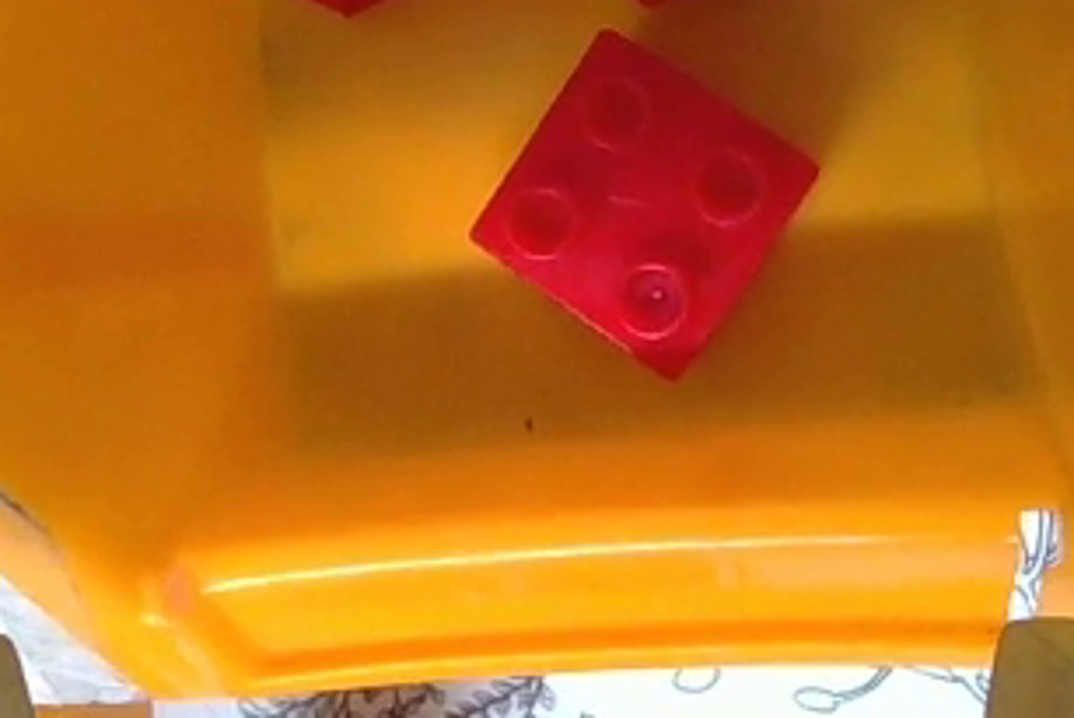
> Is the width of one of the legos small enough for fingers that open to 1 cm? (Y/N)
N.
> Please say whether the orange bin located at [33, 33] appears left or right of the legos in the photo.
Left.
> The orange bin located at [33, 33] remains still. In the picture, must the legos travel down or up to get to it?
Up.
